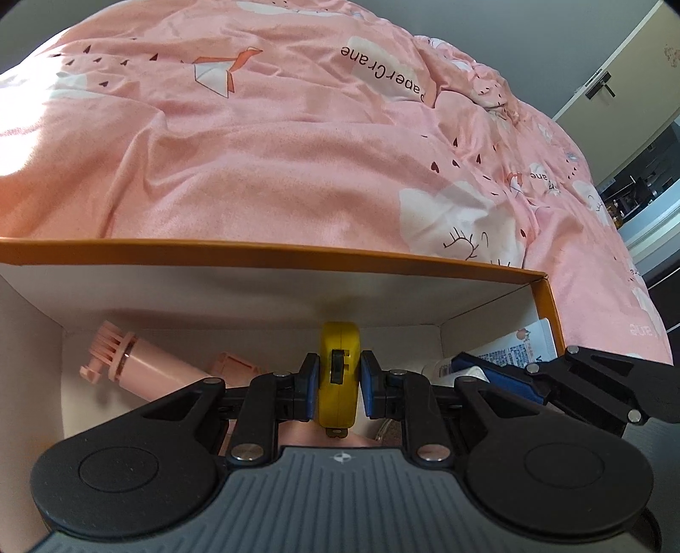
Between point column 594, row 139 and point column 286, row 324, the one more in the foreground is point column 286, row 324.
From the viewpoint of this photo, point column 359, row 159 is two hundred seventy-one millimetres away.
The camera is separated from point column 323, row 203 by two hundred thirty-six millimetres.
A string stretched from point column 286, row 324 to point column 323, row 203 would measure ninety-nine millimetres.
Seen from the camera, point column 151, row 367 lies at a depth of one hundred twenty-nine millimetres.
